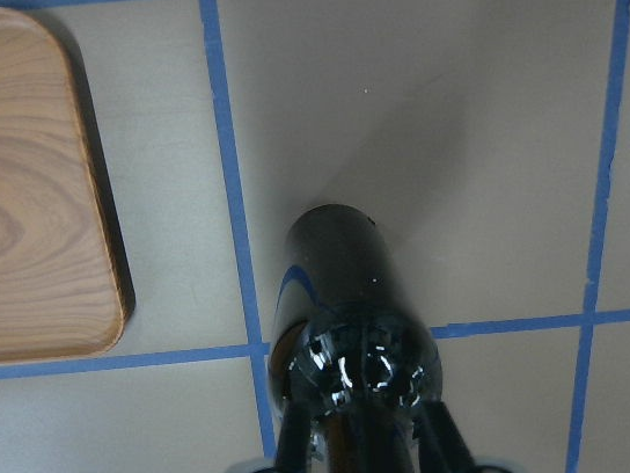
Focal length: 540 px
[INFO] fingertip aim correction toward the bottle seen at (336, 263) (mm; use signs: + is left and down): (7, -36)
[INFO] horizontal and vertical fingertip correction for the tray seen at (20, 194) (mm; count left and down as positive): (206, -68)
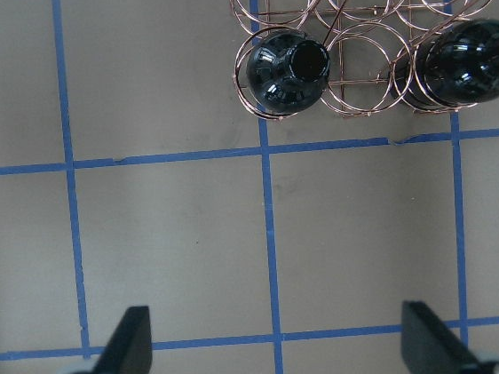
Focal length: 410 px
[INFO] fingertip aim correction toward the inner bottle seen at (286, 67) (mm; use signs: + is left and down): (-16, -106)
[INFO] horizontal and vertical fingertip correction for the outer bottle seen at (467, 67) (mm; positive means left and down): (-175, -115)
